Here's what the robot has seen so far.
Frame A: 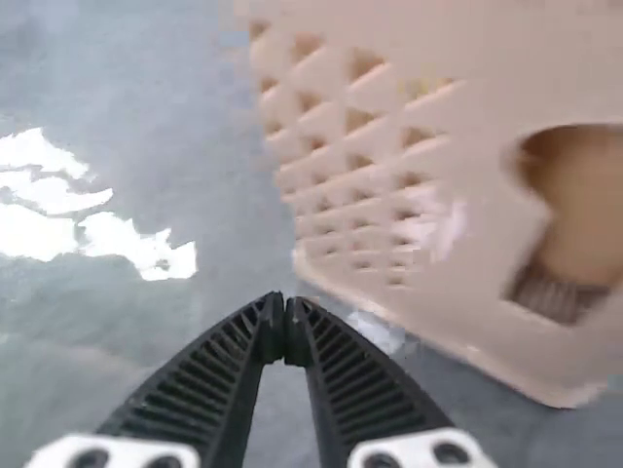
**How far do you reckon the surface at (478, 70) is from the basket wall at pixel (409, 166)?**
3.5cm

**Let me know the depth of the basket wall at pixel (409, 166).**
11.5cm

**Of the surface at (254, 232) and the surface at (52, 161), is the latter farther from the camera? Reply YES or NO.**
YES

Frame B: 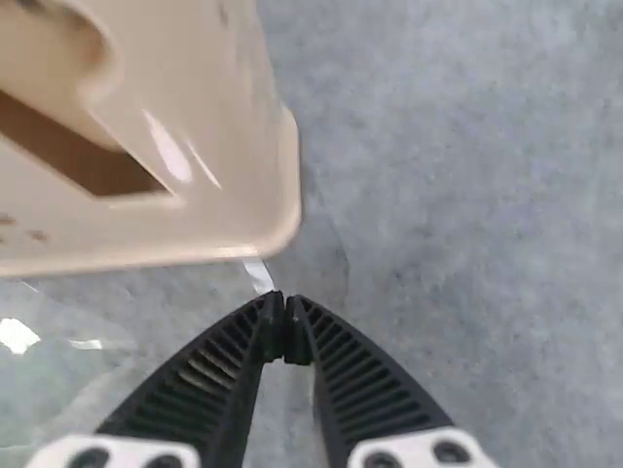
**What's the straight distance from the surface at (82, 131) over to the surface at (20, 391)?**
12.1cm

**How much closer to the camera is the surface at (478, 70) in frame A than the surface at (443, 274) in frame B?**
8.2cm

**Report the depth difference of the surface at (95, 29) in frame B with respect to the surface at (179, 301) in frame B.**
-10.3cm

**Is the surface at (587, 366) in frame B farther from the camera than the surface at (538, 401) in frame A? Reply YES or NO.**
NO

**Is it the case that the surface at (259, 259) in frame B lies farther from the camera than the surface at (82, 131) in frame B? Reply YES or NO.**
YES

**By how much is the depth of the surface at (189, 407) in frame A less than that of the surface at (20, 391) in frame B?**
8.3cm

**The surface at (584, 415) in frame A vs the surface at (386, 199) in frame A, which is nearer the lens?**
the surface at (386, 199) in frame A

